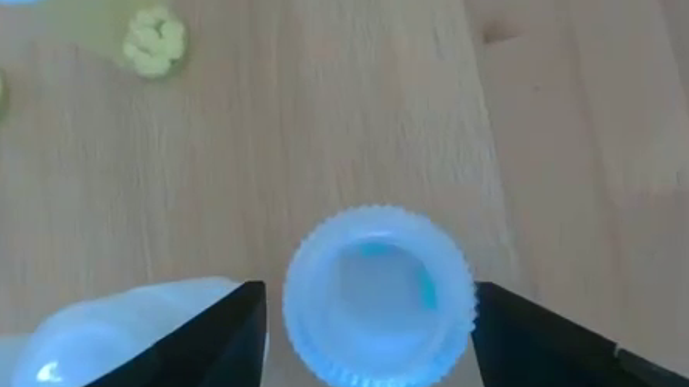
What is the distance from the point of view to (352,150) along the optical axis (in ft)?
0.475

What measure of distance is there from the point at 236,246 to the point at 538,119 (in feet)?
0.656

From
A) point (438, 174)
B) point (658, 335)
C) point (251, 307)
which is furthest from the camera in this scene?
point (658, 335)

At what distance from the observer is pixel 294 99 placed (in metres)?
0.149

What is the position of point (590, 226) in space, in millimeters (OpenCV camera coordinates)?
(132, 18, 271)

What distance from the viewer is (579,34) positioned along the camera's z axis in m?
0.281

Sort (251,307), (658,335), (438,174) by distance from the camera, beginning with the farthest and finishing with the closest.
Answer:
(658,335)
(438,174)
(251,307)

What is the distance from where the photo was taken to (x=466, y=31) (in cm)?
14.3

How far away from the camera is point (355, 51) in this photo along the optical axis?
0.482ft

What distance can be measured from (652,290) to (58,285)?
0.276 metres

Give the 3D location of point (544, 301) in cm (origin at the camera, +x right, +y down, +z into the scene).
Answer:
(10.8, 5.8, 27.2)

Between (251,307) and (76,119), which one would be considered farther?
(76,119)

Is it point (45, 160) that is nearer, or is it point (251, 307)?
point (251, 307)

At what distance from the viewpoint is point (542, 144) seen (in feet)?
0.914

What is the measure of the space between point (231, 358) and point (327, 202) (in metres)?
0.075

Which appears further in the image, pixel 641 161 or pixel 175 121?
pixel 641 161

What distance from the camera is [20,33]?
0.540ft

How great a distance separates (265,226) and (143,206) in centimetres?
4.0

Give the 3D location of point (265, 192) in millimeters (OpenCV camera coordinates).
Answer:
(-23, 0, 148)

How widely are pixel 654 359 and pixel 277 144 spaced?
22.7cm

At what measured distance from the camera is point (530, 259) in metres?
0.275

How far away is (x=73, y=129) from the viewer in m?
0.158

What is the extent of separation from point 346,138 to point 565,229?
0.178 meters
